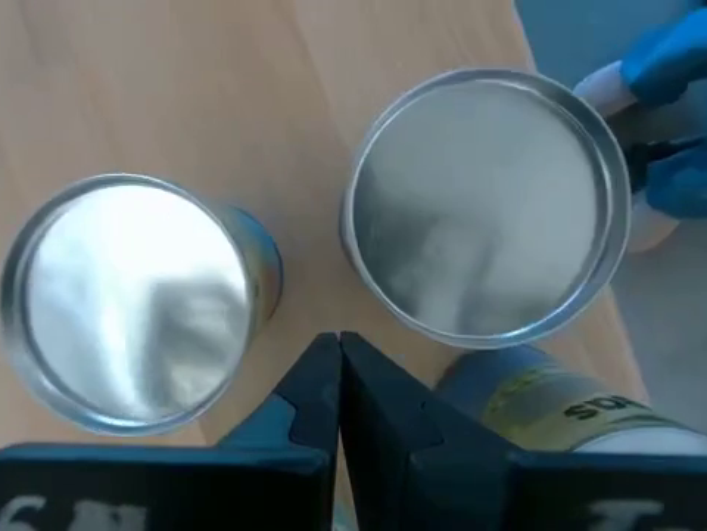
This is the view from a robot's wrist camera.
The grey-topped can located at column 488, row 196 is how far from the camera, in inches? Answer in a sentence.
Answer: Along the camera's viewing axis, the grey-topped can located at column 488, row 196 is 4.6 in out.
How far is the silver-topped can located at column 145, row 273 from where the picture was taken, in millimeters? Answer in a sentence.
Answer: From the viewpoint of this photo, the silver-topped can located at column 145, row 273 is 125 mm away.
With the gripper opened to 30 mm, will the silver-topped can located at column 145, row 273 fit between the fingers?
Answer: nope
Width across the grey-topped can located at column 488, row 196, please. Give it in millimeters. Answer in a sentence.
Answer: Width-wise, the grey-topped can located at column 488, row 196 comes in at 67 mm.
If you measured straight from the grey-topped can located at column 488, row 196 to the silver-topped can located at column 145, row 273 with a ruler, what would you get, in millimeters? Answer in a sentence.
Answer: Measured in 3D, the distance from the grey-topped can located at column 488, row 196 to the silver-topped can located at column 145, row 273 is 89 mm.
